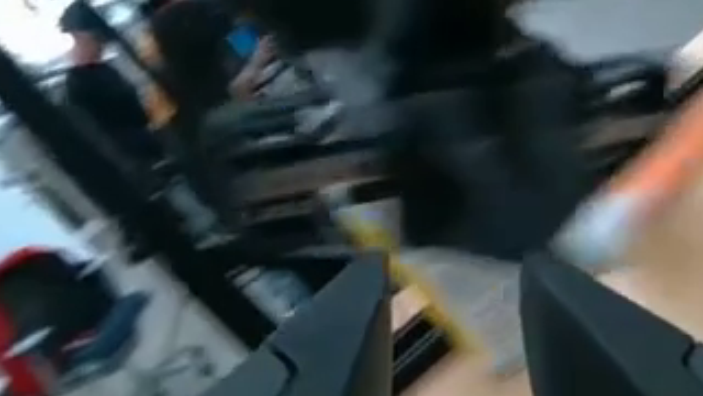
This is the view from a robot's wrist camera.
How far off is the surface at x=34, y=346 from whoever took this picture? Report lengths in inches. 139.3 in
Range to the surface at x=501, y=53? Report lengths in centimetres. 25.4 cm
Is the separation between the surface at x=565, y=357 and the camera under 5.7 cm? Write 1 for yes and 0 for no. 0
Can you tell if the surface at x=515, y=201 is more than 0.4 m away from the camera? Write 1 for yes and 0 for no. 0
